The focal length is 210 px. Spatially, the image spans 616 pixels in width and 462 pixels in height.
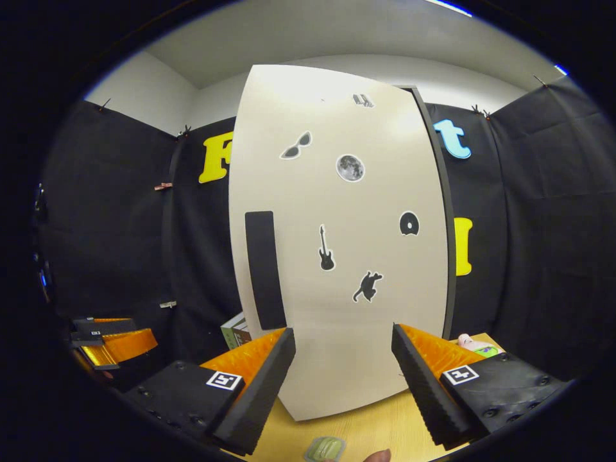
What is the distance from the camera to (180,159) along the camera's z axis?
2.586 feet

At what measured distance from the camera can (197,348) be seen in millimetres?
739

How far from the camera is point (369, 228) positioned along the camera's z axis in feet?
1.043

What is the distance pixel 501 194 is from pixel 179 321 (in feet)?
6.101

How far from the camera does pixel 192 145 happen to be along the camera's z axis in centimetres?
79.6

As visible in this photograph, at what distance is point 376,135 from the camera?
1.072 feet

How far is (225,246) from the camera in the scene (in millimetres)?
780

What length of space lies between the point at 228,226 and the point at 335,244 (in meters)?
0.604

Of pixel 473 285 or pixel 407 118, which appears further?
pixel 473 285

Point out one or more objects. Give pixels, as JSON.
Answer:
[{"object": "matt handle", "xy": [265, 269]}]

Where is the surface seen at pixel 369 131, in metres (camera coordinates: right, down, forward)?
(0.105, -0.209, 0.325)

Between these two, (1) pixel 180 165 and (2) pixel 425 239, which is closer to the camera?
(2) pixel 425 239

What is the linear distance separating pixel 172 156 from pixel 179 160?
0.054 metres

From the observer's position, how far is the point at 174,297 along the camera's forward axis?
746 millimetres

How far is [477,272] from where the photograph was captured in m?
0.820

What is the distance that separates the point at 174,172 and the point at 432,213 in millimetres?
1005

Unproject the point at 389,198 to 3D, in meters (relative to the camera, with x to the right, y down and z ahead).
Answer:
(0.137, -0.064, 0.327)

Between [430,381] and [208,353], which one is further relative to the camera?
[208,353]
